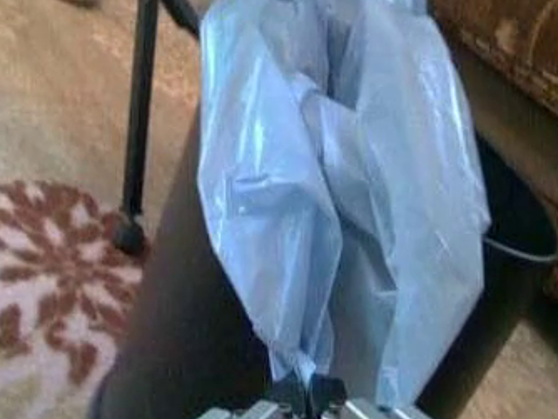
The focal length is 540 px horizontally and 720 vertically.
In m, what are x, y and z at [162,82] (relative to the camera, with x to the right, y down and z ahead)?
(-0.192, -0.157, 0.897)

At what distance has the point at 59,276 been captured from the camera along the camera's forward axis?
0.49 m

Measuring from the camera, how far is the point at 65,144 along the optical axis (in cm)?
63.4

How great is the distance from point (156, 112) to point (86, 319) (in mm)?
387

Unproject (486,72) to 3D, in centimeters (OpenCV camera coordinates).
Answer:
(34.1, -16.8, 90.1)

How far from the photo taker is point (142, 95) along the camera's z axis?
0.53 m

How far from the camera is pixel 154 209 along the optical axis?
638 mm

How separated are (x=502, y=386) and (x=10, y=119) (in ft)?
2.22

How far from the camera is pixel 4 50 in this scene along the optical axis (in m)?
0.71

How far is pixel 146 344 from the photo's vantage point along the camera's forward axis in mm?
326

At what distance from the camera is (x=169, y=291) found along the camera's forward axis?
309 mm

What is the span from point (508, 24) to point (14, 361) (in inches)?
28.55

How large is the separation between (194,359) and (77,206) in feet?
1.07

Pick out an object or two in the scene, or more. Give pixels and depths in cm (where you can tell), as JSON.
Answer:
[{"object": "trash bin", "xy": [213, 307], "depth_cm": 28.3}, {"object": "garbage bag", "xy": [338, 139]}]

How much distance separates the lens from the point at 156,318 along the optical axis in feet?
1.05
